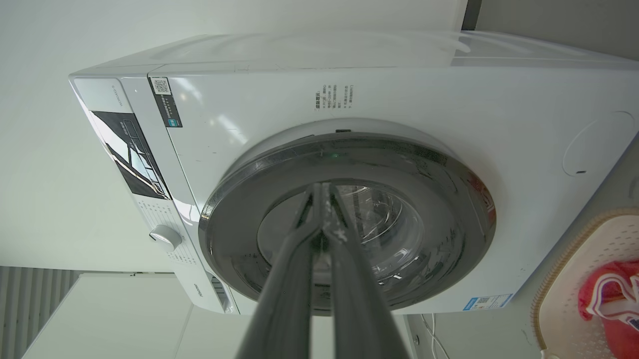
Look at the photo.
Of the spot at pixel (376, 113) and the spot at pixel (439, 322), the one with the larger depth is the spot at pixel (439, 322).
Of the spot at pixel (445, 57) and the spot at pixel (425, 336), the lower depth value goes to the spot at pixel (445, 57).
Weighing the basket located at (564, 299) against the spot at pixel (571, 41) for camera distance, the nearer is the basket located at (564, 299).
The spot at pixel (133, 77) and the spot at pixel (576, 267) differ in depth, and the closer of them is the spot at pixel (133, 77).
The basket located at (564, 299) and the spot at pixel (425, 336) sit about one hundred six centimetres from each other.
